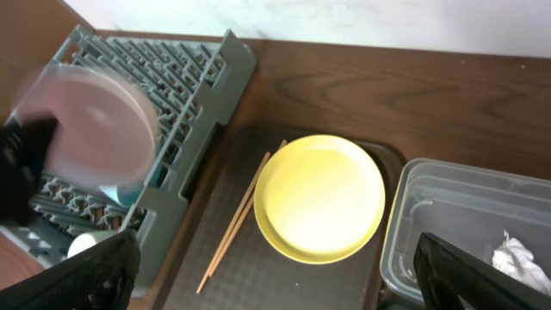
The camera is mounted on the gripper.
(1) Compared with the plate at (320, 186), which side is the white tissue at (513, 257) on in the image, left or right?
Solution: right
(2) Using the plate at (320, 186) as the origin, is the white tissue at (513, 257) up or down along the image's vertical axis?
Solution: down
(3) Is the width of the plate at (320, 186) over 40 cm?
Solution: No.
